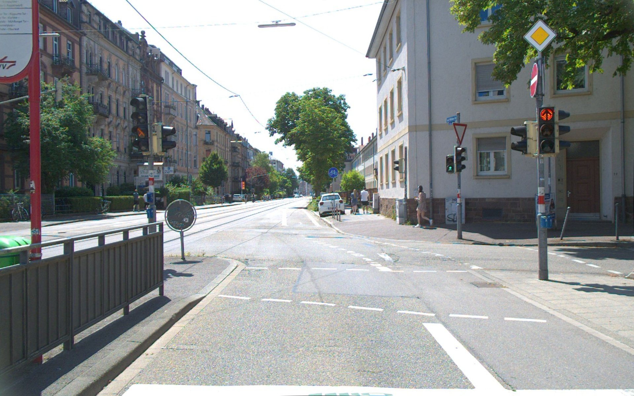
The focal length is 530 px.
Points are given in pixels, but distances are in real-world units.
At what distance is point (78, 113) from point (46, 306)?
37307 millimetres

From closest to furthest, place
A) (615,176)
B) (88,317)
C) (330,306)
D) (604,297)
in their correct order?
1. (88,317)
2. (330,306)
3. (604,297)
4. (615,176)

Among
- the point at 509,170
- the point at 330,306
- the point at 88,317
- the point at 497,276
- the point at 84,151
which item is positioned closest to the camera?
the point at 88,317

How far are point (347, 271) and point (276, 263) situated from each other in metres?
1.76

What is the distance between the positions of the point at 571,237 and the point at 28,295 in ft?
52.7

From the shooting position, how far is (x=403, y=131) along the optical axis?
2481 cm

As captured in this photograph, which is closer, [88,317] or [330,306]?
[88,317]

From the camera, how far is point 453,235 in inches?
747

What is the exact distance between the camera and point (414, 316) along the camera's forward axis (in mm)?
6883

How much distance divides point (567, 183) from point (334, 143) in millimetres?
31250

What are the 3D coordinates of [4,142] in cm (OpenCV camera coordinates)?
(-2239, -354, 3758)

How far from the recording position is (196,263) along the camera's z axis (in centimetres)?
1126

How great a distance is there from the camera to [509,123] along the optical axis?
21.9 meters

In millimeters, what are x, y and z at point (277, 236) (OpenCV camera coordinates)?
(-1628, 1448, 19423)

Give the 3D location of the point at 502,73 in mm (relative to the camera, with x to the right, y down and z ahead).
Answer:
(5463, -3499, 16142)

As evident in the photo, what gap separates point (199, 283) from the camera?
29.5 feet

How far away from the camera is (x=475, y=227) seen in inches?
821

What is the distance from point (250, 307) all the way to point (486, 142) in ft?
57.1

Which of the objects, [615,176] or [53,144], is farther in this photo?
[53,144]

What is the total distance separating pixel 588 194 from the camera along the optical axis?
2133 centimetres

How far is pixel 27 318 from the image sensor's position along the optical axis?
13.4ft

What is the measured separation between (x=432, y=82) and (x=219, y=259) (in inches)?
572

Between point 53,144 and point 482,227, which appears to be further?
point 53,144
